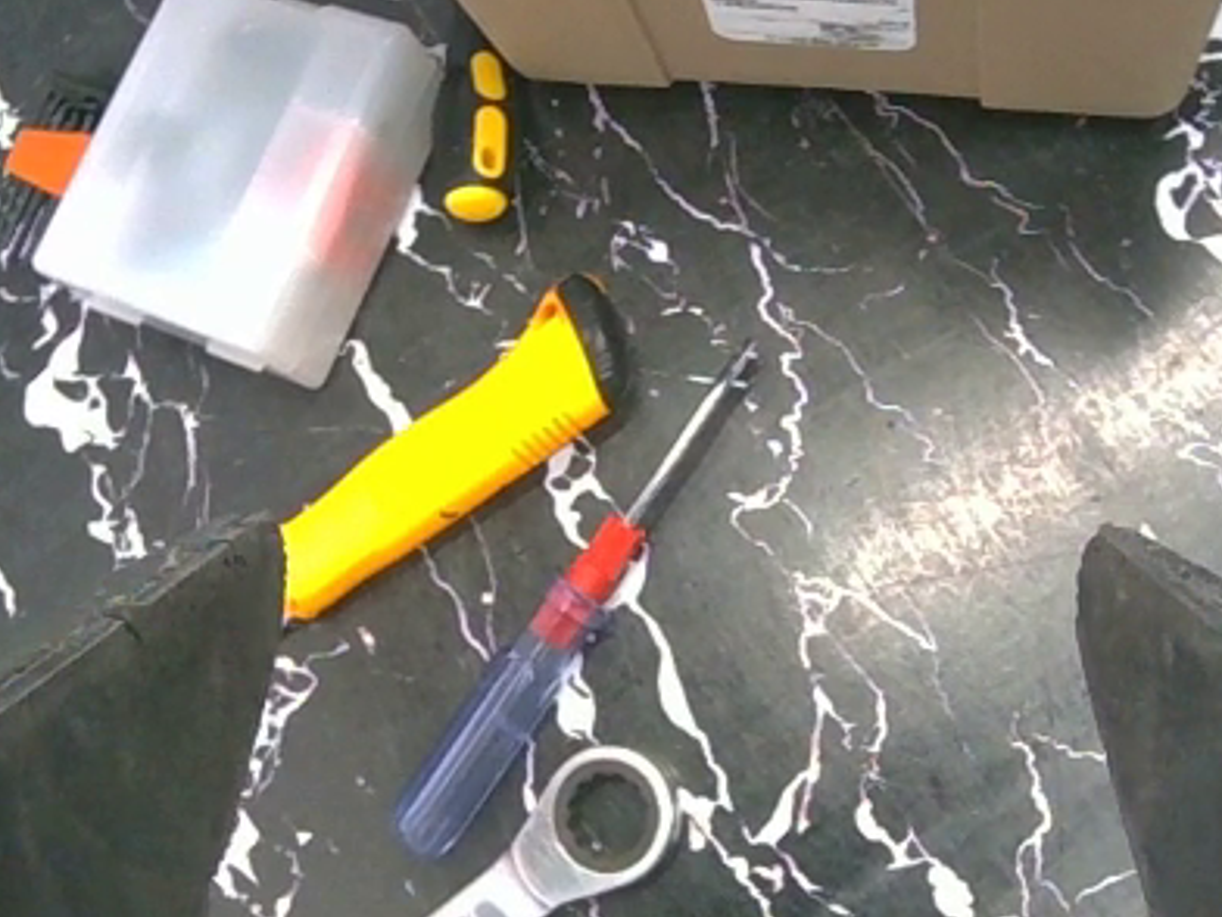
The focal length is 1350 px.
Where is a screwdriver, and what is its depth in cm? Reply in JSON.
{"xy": [531, 669], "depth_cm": 35.5}
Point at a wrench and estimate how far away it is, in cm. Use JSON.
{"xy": [540, 878], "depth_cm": 34.6}
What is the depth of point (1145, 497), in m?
0.35
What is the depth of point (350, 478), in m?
0.38
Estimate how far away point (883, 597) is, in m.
0.36
